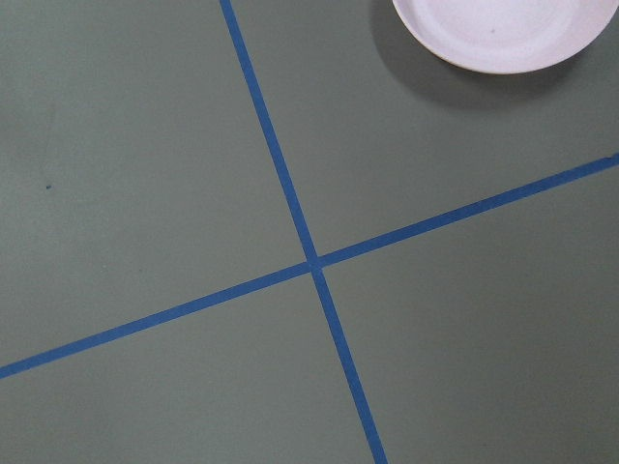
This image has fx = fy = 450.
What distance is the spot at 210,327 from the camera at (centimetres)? 39.5 centimetres.
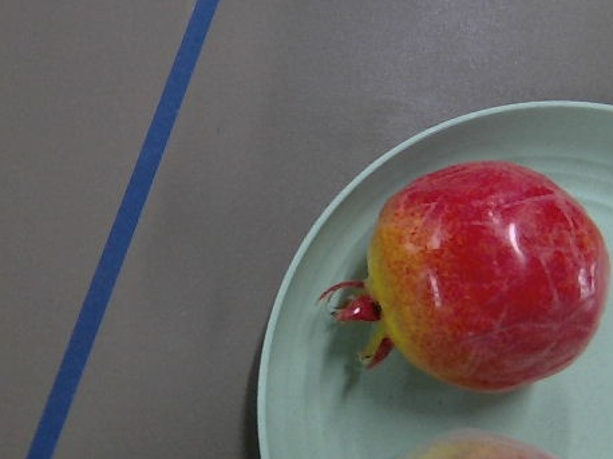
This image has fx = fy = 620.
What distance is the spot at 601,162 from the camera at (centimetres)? 25.1 centimetres.
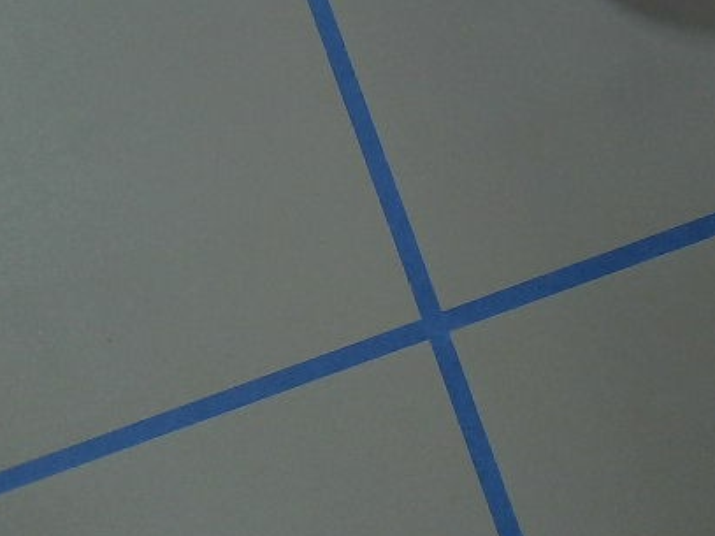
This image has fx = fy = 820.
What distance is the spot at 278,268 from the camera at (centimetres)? 39.3 centimetres.
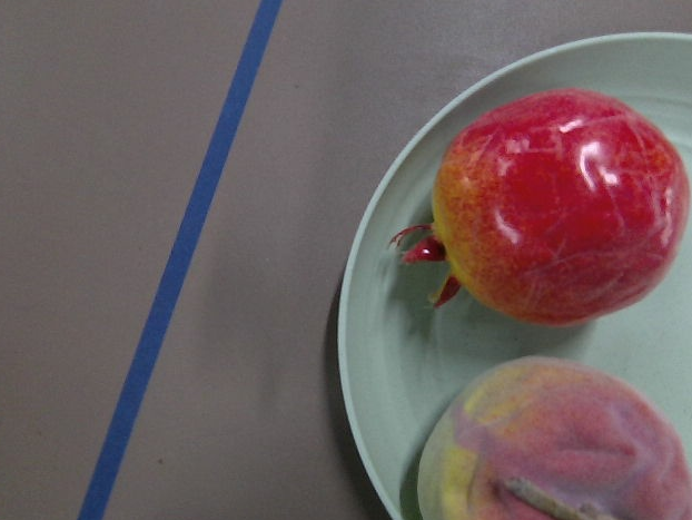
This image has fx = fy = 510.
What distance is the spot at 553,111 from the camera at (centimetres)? 15.8 centimetres.
